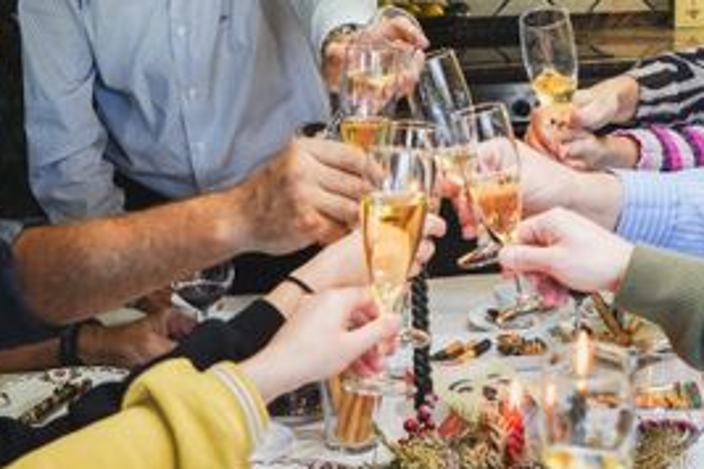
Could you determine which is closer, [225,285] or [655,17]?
[225,285]

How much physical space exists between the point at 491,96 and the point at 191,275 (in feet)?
6.15

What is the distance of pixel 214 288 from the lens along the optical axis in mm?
1973

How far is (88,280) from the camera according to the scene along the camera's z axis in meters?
1.92

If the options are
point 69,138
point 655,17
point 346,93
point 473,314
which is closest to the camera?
point 346,93

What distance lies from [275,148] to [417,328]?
138 cm

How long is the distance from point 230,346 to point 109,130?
1.62m

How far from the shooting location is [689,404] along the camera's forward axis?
5.06 ft

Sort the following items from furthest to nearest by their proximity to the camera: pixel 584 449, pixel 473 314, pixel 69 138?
pixel 69 138 → pixel 473 314 → pixel 584 449

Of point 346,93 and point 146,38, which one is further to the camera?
point 146,38

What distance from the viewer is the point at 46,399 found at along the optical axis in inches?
75.9

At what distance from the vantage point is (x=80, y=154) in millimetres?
2909

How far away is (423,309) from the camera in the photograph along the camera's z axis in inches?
66.9

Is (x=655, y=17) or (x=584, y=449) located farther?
(x=655, y=17)

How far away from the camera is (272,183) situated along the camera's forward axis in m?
1.72

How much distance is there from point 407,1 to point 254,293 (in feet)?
5.84

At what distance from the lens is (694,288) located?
57.5 inches

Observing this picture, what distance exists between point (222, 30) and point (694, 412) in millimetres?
1714

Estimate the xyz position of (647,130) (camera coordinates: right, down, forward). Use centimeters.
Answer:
(54, -19, 246)

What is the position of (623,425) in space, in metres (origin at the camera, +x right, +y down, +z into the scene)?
(0.20, 0.14, 0.98)

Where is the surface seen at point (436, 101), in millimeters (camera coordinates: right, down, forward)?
(111, -175, 1773)

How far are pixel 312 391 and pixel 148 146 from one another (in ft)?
4.30

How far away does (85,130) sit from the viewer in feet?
9.53
